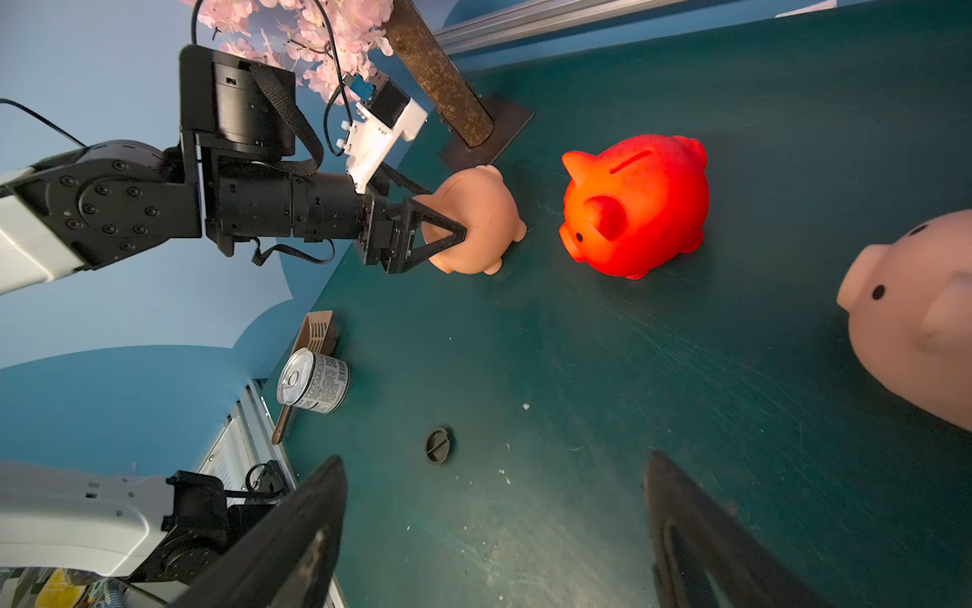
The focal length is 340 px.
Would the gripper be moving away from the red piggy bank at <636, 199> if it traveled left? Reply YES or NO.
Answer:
YES
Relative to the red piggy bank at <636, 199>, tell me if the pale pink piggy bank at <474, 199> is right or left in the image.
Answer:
left
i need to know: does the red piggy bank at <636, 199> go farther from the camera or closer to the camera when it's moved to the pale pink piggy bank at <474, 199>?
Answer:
farther
